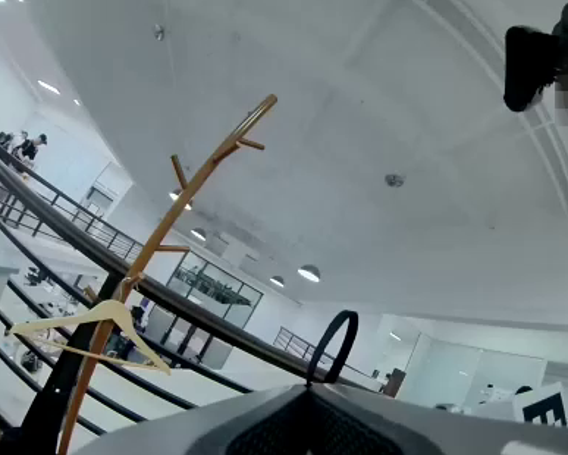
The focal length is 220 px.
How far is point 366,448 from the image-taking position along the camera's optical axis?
4.8cm

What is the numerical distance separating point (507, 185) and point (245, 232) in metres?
5.55

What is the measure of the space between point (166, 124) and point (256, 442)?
4935mm

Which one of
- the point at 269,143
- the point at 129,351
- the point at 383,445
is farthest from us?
the point at 129,351

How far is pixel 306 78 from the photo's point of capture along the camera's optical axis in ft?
8.08

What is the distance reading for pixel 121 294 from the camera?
47.9cm

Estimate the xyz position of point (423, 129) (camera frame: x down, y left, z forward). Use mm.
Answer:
(-1139, -1470, 2147)

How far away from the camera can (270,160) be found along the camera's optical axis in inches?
153.60

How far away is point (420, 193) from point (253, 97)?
264.9cm

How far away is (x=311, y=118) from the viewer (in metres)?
2.88

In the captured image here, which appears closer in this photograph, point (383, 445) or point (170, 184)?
point (383, 445)

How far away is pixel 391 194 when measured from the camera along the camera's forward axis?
3.11 meters

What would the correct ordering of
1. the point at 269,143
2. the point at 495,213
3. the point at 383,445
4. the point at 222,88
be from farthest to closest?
1. the point at 269,143
2. the point at 222,88
3. the point at 495,213
4. the point at 383,445

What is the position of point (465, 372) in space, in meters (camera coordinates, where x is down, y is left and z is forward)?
(2.586, -3.451, 2.768)

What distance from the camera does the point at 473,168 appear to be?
2049 millimetres

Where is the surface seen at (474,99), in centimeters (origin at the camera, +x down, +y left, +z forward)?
(-130.7, -168.6, 157.0)

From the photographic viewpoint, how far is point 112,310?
0.45 m

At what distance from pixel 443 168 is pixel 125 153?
19.104 feet

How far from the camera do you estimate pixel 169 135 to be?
4216 mm

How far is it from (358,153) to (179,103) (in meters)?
2.99

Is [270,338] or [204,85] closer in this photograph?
[204,85]

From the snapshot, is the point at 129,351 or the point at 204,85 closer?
the point at 204,85

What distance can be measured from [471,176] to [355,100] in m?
1.60
